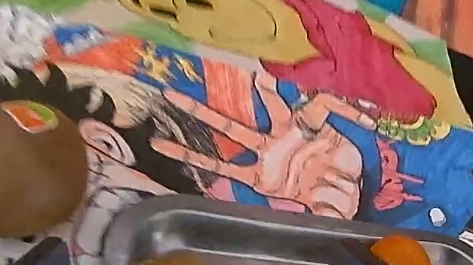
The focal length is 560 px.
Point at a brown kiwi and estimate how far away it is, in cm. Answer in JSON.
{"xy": [13, 159], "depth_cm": 19.7}
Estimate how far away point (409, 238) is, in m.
0.25
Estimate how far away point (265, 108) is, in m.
0.33
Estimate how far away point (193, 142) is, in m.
0.30
